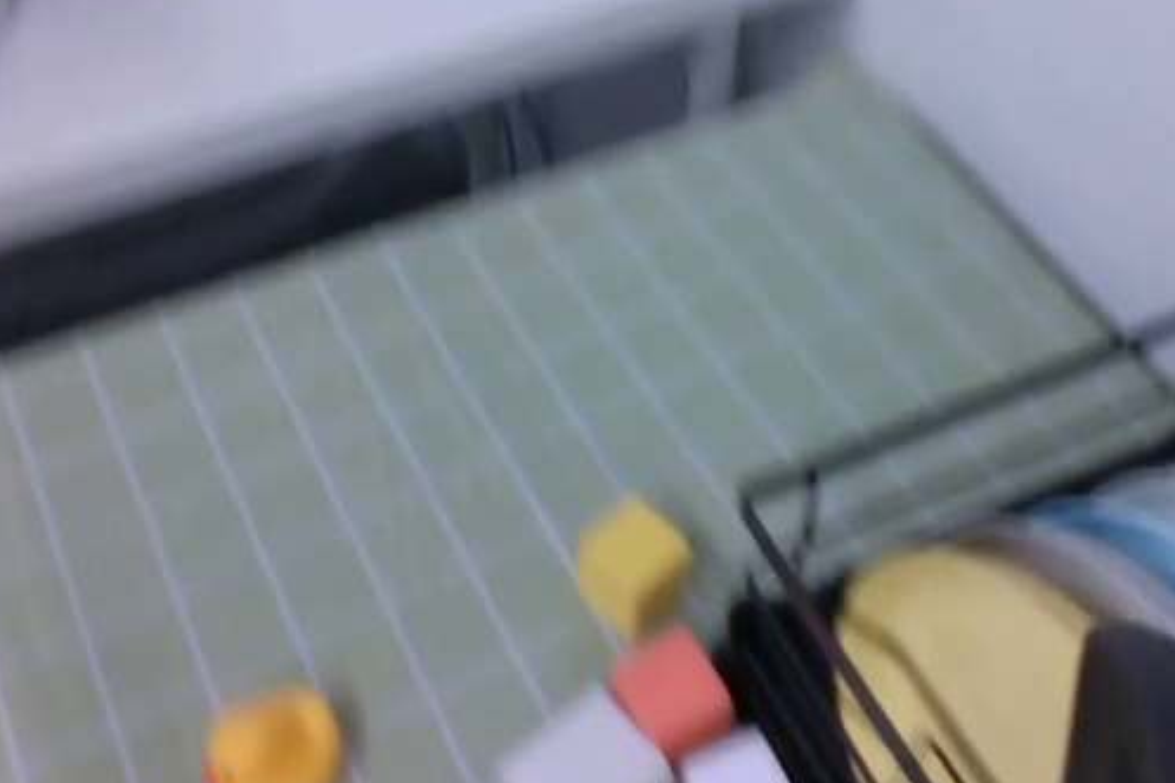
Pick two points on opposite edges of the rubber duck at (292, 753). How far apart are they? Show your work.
Physical size ≈ 5.2 cm
Edge pixels: (207, 782), (341, 737)
Size in pixels = sqrt((341 - 207)^2 + (782 - 737)^2) = 141 px
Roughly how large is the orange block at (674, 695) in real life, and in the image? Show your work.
Physical size ≈ 4.2 cm
Edge pixels: (642, 650), (710, 743)
Size in pixels = sqrt((710 - 642)^2 + (743 - 650)^2) = 115 px
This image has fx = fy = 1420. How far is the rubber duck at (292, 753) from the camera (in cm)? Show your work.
Depth = focal length * physical size / size in pixels = 1420 * 5.2 / 141 = 52.4 cm
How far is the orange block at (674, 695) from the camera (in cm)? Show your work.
Depth = focal length * physical size / size in pixels = 1420 * 4.2 / 115 = 51.9 cm
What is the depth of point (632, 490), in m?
0.616
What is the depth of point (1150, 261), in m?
0.657
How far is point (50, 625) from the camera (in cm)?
58.1
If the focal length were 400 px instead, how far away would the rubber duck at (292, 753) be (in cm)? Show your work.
Depth = focal length * physical size / size in pixels = 400 * 5.2 / 141 = 14.8 cm
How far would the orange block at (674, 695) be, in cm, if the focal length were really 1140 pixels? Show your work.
Depth = focal length * physical size / size in pixels = 1140 * 4.2 / 115 = 41.6 cm
